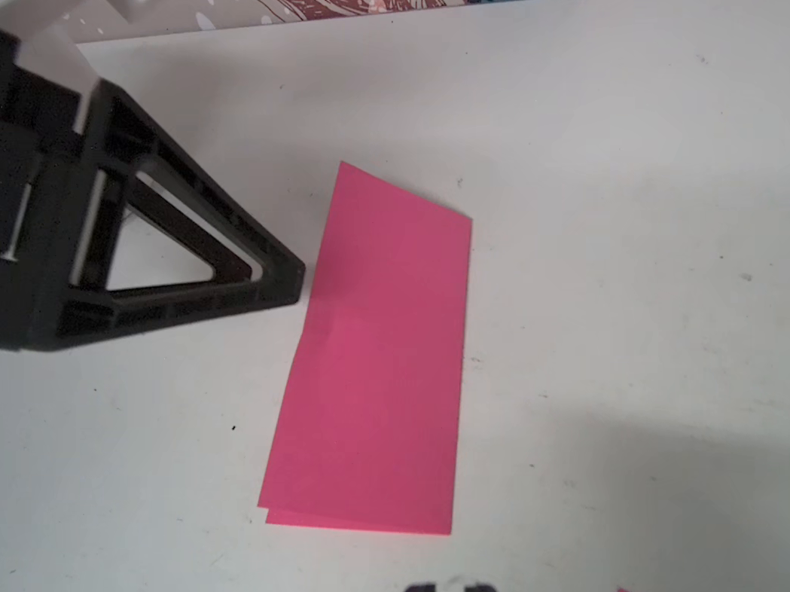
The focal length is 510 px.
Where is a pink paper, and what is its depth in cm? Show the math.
Position in the image: (363, 449)
Endpoints: (353, 528), (380, 180)
Size in the image = √((380 − 353)² + (528 − 180)²) = 349 px
True size ≈ 14.5 cm
Depth = focal length × true size ÷ size in the image = 510 × 14.5 ÷ 349 = 21.2 cm
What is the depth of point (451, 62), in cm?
34.9
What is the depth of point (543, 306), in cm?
22.9
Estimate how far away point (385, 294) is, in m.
0.224
